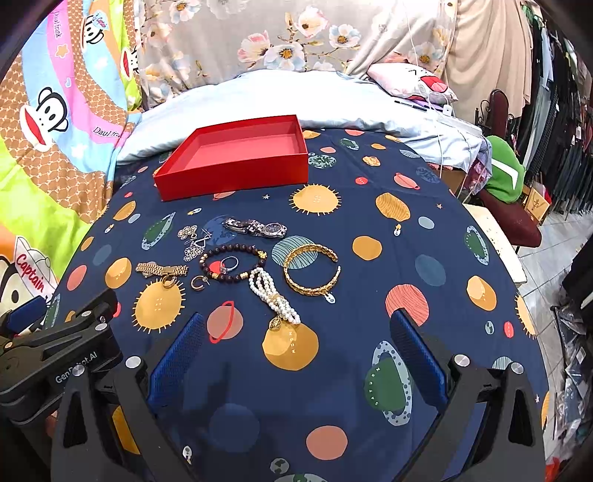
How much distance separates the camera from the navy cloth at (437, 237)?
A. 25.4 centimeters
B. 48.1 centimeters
A

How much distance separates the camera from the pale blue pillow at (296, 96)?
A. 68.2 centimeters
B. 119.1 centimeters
A

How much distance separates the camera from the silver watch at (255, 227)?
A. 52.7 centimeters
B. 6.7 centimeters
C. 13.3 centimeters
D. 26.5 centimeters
D

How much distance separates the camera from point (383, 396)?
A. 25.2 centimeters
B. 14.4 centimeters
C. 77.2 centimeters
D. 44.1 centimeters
B

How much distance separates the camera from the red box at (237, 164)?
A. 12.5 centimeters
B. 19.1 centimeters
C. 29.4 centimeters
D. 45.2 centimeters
C

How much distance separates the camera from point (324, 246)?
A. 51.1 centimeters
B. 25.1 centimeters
B

